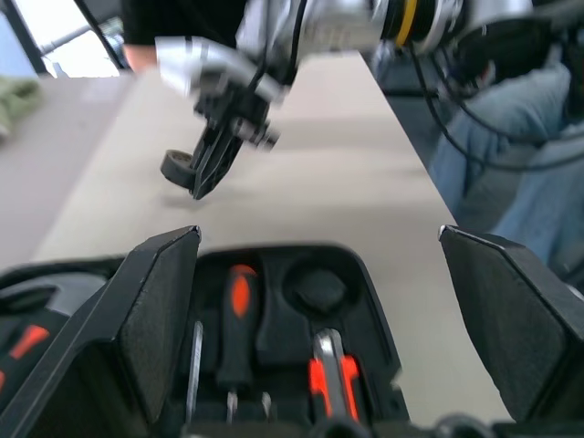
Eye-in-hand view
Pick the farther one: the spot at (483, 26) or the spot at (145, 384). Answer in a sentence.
For the spot at (483, 26) versus the spot at (145, 384), the deeper object is the spot at (483, 26).
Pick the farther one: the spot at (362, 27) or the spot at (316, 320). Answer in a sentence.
For the spot at (362, 27) versus the spot at (316, 320), the deeper object is the spot at (362, 27).
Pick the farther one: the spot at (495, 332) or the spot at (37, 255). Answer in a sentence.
For the spot at (495, 332) versus the spot at (37, 255), the deeper object is the spot at (37, 255).
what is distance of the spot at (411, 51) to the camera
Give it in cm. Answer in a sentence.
The camera sees the spot at (411, 51) at a depth of 31.3cm.
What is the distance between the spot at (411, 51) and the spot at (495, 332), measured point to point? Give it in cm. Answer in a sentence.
The 3D distance between the spot at (411, 51) and the spot at (495, 332) comes to 29.9cm.
